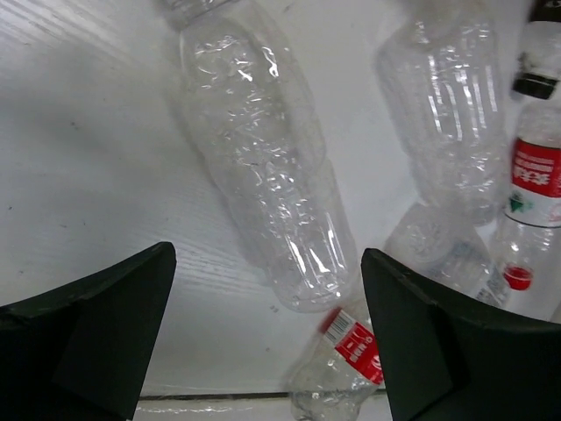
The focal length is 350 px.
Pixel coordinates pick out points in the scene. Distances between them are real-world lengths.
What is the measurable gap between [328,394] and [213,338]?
129 millimetres

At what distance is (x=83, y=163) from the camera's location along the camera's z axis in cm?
16.9

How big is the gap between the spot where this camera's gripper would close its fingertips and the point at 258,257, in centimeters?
9.9

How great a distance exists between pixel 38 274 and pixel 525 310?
0.714m

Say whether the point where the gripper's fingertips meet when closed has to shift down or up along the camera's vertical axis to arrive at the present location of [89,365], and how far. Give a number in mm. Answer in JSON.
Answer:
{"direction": "down", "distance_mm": 21}

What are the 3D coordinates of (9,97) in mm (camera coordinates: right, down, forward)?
(-116, -50, 146)

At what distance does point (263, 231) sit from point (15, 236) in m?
0.139

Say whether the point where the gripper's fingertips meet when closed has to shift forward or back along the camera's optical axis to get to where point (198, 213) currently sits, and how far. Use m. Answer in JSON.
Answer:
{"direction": "forward", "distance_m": 0.062}

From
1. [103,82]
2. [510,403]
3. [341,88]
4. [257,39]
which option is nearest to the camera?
[510,403]

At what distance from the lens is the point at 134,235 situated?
7.68 inches

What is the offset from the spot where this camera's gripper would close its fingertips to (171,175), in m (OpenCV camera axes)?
(-0.055, -0.038, 0.045)

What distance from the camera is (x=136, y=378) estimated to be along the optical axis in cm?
11.2

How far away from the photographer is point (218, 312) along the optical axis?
0.246 meters

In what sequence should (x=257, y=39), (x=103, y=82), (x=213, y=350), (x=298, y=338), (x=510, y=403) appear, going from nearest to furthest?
1. (x=510, y=403)
2. (x=103, y=82)
3. (x=257, y=39)
4. (x=213, y=350)
5. (x=298, y=338)

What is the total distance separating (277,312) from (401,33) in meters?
0.228

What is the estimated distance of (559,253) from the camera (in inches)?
22.88

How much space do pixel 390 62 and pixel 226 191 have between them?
0.496 ft

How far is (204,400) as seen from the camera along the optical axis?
269mm

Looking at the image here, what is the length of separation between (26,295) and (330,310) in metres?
0.226

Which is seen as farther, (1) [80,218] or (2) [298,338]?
(2) [298,338]

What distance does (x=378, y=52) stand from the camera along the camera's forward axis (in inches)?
9.38

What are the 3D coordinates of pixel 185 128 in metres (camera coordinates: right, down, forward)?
(-0.052, -0.047, 0.188)

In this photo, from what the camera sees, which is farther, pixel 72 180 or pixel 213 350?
pixel 213 350

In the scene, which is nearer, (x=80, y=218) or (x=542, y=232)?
(x=80, y=218)

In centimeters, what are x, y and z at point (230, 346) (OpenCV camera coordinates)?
(-3.9, 10.2, 26.4)

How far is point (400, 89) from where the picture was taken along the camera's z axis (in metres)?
0.260

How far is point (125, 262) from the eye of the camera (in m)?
0.116
